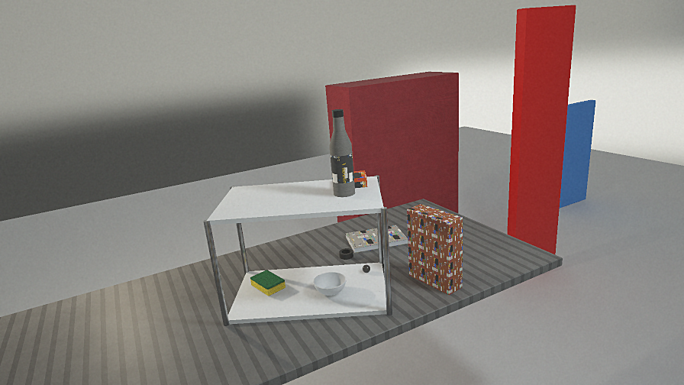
(1) Camera distance of the sponge near [268, 283], in m?
Solution: 1.34 meters
(2) Estimate how far from the lens point [341, 299] is. Give it in m.
Solution: 1.27 meters
(3) How far is the bottle near [341, 157] from me, looking through this camera, in m?
Solution: 1.17 meters
